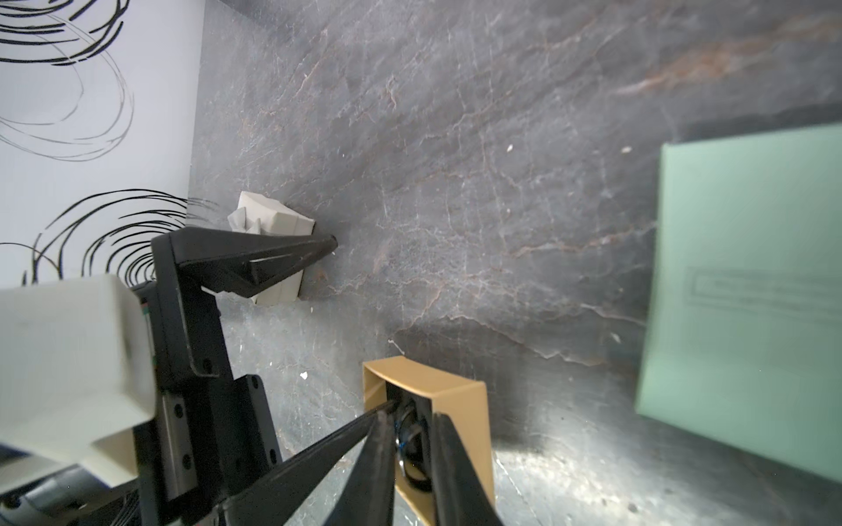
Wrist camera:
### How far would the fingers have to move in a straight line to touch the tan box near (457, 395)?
roughly 20mm

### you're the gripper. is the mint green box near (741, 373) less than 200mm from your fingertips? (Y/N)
Y

